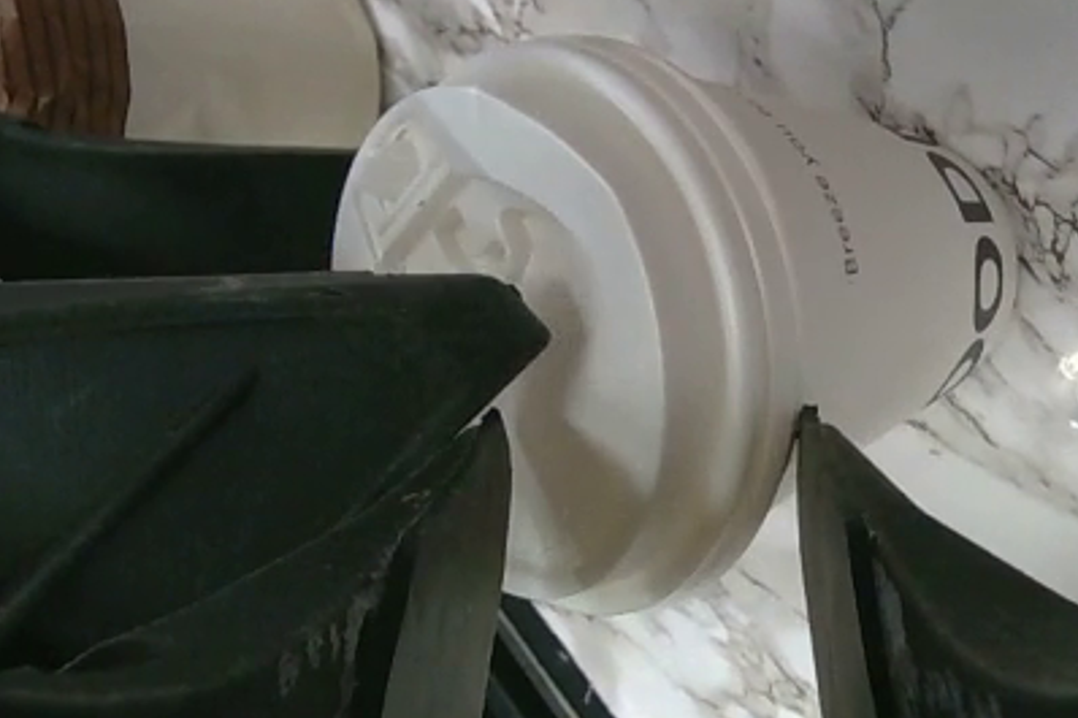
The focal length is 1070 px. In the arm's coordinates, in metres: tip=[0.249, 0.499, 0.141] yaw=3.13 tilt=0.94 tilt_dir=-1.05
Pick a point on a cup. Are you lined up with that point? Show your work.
Cup: pixel (732, 258)
Spot straight below the gripper: (651, 444)
Offset right in the image ≈ 0.017 m
Offset up in the image ≈ 0.026 m
Image right, in the arm's axes = (cos(yaw), sin(yaw)) = (cos(3.13), sin(3.13)) = (-1.000, 0.012)
Image up, in the arm's axes = (-sin(yaw), cos(yaw)) = (-0.012, -1.000)
Move = offset right · image right + offset up · image up = 0.017 · (-1.000, 0.012) + 0.026 · (-0.012, -1.000) = (-0.017, -0.026) m
Goal = tip + move = (0.249, 0.499) + (-0.017, -0.026) = (0.232, 0.473) m
Distance to move = √((-0.017)² + (-0.026)²) = 0.031 m
Lined up (within 0.02 m)? 0.031 ≥ 0.02, so no
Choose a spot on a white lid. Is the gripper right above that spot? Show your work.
White lid: pixel (540, 174)
Spot straight below the gripper: (651, 444)
Offset right in the image ≈ -0.006 m
Offset up in the image ≈ 0.037 m
Image right, in the arm's axes = (cos(yaw), sin(yaw)) = (cos(3.13), sin(3.13)) = (-1.000, 0.012)
Image up, in the arm's axes = (-sin(yaw), cos(yaw)) = (-0.012, -1.000)
Move = offset right · image right + offset up · image up = -0.006 · (-1.000, 0.012) + 0.037 · (-0.012, -1.000) = (0.006, -0.037) m
Goal = tip + move = (0.249, 0.499) + (0.006, -0.037) = (0.255, 0.462) m
Distance to move = √(0.006² + (-0.037)²) = 0.037 m
Lined up (within 0.02 m)? 0.037 ≥ 0.02, so no
